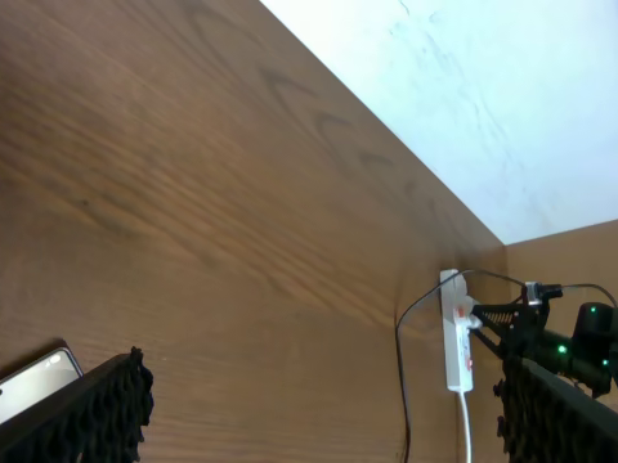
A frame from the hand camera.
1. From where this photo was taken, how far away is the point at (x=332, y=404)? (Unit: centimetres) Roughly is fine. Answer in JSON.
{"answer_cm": 46}
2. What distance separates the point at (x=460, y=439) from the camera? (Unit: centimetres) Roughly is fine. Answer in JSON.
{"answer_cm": 67}
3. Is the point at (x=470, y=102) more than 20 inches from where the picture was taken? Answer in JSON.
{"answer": true}
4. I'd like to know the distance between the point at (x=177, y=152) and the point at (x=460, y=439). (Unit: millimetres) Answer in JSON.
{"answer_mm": 626}
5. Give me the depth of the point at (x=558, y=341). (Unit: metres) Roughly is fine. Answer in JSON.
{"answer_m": 0.60}
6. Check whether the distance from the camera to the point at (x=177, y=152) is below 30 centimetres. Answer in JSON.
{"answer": false}
